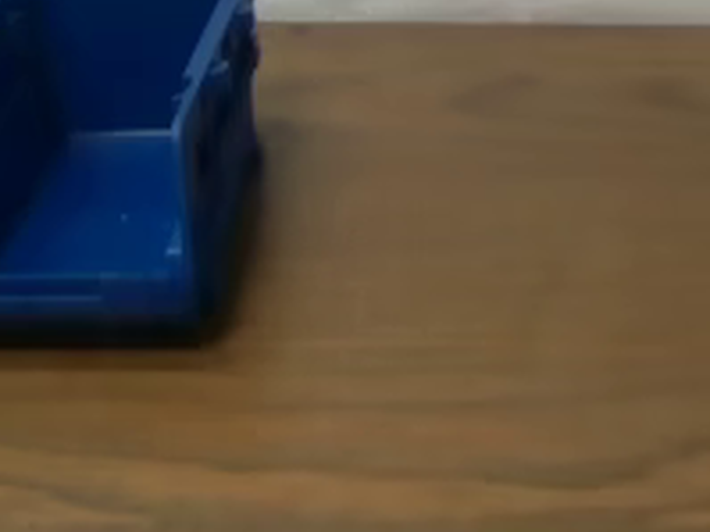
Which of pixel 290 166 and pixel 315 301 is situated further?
pixel 290 166

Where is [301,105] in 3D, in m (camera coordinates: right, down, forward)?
(-0.023, -0.074, 0.540)

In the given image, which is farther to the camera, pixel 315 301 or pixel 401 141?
pixel 401 141

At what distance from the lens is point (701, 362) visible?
376 millimetres

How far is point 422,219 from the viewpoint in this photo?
455 mm

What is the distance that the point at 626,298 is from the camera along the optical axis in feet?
1.335

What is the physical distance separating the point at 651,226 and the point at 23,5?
25.9 cm

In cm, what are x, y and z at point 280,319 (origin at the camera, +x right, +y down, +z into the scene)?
(-2.4, 1.8, 40.9)

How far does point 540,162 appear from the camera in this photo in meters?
0.487

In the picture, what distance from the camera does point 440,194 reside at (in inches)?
18.48

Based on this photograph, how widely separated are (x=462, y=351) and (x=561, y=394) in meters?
0.038

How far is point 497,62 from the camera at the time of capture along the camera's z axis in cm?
56.6

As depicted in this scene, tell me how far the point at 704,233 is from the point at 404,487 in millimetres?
171

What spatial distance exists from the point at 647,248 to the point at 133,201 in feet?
0.658

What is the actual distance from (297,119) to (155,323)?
16.8 cm

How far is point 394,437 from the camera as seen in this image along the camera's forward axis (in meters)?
0.357

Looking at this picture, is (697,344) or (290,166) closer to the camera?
(697,344)

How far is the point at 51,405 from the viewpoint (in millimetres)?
379

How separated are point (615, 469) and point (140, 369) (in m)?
0.155

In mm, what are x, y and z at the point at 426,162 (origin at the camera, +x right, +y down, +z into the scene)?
(31, -44, 491)

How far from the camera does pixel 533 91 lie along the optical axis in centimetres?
53.9
